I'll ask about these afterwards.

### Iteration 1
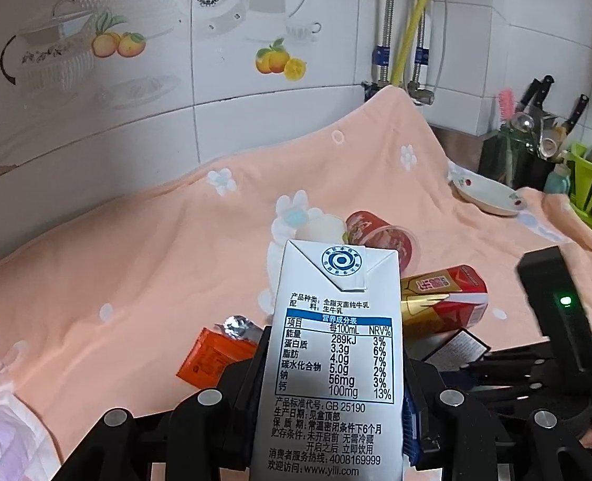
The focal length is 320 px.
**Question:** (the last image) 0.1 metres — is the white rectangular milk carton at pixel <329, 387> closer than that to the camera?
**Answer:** yes


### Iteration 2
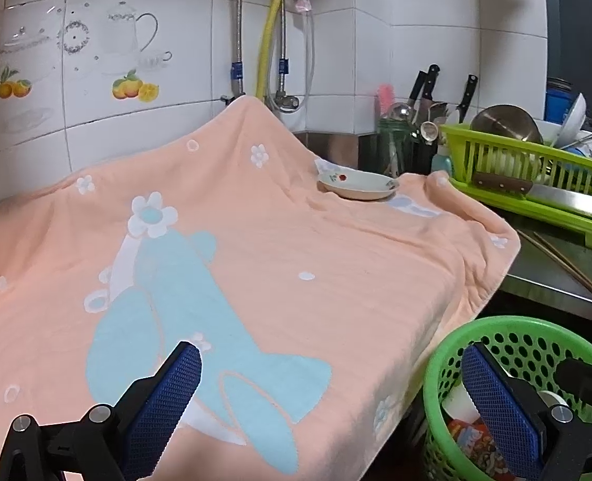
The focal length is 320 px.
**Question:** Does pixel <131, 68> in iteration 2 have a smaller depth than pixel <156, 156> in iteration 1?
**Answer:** no

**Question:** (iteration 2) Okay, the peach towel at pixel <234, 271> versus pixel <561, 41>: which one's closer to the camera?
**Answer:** the peach towel at pixel <234, 271>

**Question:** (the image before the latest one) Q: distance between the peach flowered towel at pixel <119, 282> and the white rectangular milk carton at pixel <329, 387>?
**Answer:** roughly 0.347 metres

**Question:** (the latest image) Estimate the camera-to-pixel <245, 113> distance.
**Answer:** roughly 0.644 metres

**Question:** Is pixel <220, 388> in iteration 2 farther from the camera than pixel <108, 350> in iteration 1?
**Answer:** no

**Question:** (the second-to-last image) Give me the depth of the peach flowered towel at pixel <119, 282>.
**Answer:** roughly 0.348 metres

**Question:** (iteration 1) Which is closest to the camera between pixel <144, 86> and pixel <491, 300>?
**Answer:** pixel <144, 86>

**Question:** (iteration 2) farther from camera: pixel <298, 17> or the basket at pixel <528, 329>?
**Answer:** pixel <298, 17>

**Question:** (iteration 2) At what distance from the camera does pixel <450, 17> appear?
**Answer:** roughly 0.704 metres

